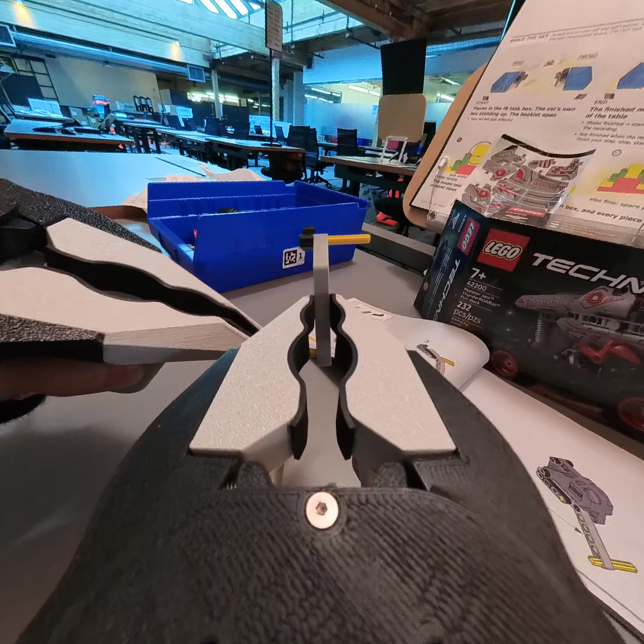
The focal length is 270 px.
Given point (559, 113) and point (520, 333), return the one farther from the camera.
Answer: point (559, 113)
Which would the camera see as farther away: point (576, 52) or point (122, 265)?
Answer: point (576, 52)
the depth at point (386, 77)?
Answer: 163.4 centimeters
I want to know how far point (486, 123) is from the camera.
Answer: 36.3 centimeters
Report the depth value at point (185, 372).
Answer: 24.1 centimeters
